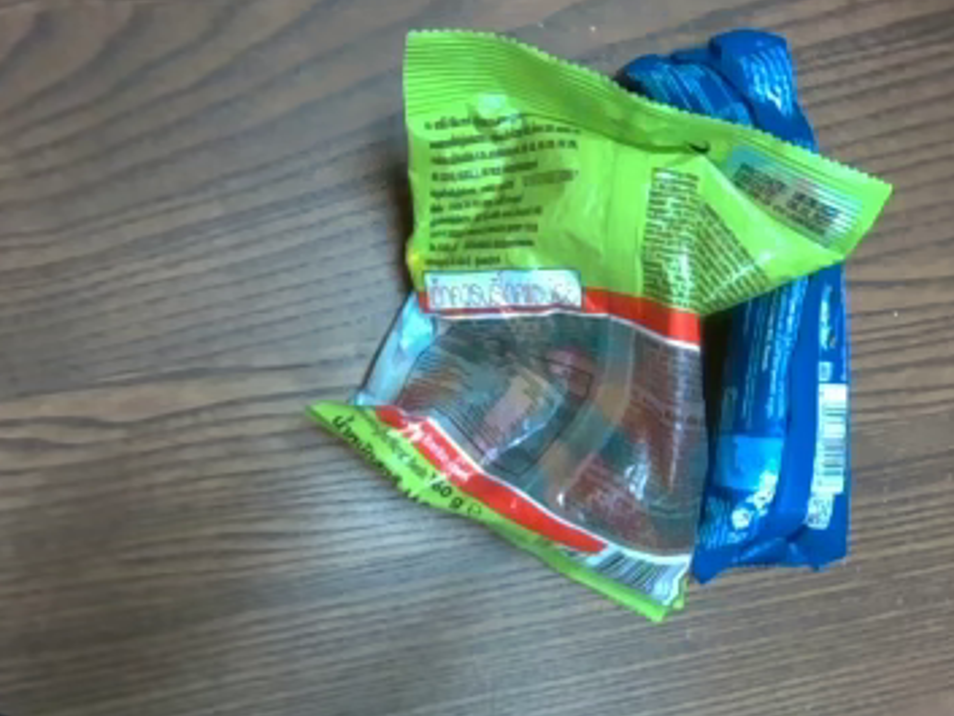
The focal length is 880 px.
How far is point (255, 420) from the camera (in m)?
0.285
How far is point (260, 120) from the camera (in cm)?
28.8
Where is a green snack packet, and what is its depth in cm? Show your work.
Position in the image: (620, 212)
Edge pixels: (449, 509), (654, 104)
Apparent size = √((654 - 449)² + (509 - 104)²) = 454 px
True size ≈ 12.8 cm
Distance = focal length × true size / apparent size = 880 × 12.8 / 454 = 24.8 cm
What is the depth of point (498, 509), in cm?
26.2
